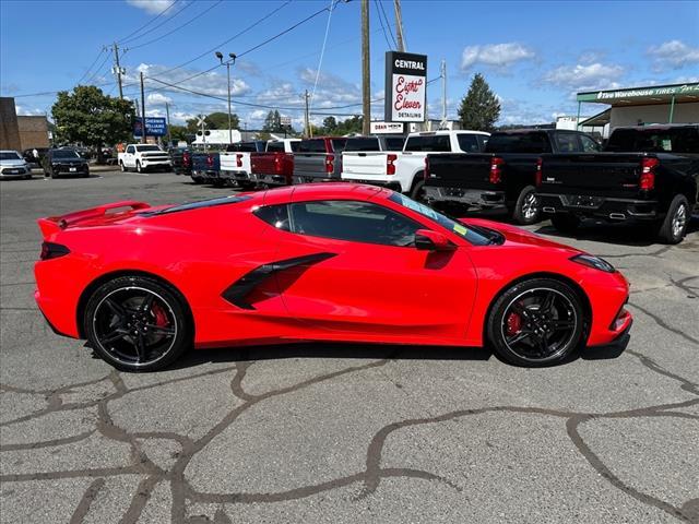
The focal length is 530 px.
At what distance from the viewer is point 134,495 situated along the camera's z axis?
8.48 ft

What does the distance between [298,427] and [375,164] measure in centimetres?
1026

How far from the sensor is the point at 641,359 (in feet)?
13.3

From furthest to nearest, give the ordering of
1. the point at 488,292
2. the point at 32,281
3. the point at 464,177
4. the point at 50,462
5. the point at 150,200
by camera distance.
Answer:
the point at 150,200 → the point at 464,177 → the point at 32,281 → the point at 488,292 → the point at 50,462

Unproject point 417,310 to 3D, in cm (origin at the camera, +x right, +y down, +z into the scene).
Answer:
(49, 35, 378)

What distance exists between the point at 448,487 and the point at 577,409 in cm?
118

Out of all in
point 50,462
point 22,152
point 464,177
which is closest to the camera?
point 50,462

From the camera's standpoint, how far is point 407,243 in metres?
3.83

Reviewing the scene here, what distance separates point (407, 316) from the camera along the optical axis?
379 cm

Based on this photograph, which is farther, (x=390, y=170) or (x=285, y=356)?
(x=390, y=170)

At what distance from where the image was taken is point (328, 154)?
551 inches

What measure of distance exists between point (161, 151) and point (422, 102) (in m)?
21.9

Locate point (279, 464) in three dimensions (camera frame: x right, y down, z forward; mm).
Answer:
(-375, 1078, 2799)

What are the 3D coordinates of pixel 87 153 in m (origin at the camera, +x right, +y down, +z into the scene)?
(-29.04, -12.07, 58.41)

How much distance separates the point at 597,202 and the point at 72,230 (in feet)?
24.1

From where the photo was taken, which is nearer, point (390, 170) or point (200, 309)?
point (200, 309)

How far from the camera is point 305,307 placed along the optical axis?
150 inches

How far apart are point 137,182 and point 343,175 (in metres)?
16.0

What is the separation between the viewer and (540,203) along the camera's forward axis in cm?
905

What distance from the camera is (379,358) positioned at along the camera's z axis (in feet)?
13.4

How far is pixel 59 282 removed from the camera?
3863mm

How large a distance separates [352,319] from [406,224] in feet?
2.65

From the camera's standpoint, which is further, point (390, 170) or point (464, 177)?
point (390, 170)
